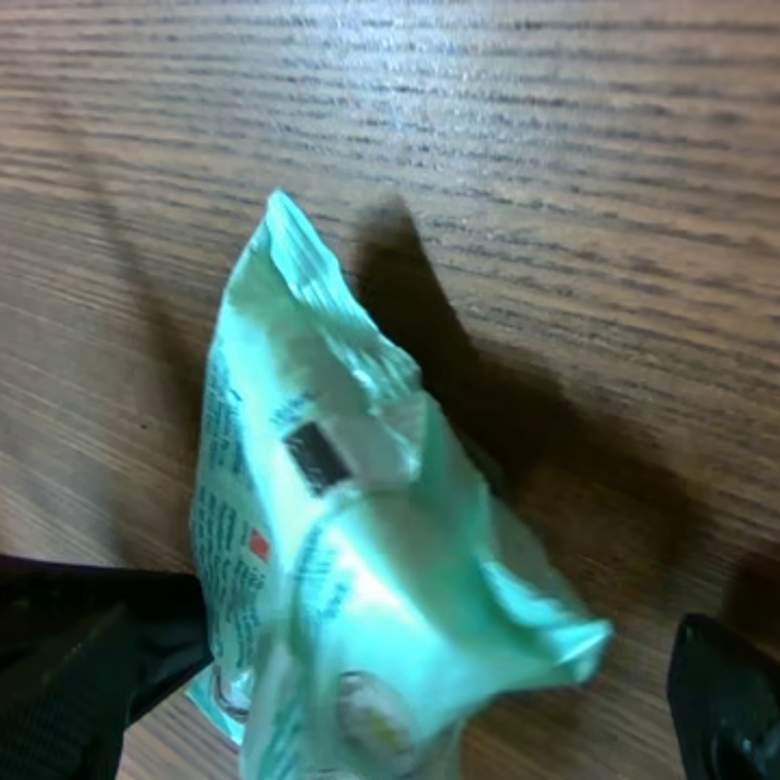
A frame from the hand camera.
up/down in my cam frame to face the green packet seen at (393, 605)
up

